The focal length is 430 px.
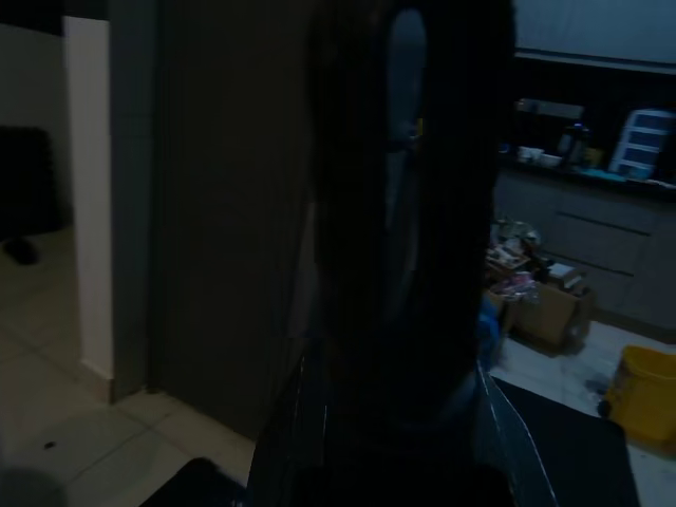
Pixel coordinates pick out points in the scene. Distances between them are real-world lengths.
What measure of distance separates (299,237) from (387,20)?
90.9 cm

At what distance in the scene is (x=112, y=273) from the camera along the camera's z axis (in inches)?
44.25

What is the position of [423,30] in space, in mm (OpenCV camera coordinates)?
(12, -32, 63)

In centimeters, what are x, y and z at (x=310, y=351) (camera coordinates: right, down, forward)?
(-0.6, 2.0, 8.5)

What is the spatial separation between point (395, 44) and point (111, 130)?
111.4 cm

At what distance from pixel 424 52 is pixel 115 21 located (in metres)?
1.118

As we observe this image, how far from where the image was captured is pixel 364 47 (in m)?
0.060

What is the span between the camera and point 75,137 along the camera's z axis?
3.438 ft

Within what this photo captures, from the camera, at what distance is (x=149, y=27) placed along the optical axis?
1.000 meters

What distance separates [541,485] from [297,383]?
0.144ft

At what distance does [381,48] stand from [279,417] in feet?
0.210

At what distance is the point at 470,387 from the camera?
0.239 ft

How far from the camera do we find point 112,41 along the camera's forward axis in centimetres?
95.0

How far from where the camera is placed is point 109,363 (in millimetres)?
1216

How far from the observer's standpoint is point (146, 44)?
3.300ft

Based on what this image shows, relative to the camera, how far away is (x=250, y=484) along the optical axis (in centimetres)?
7.9

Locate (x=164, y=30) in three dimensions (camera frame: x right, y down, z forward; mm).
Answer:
(-411, -514, 999)
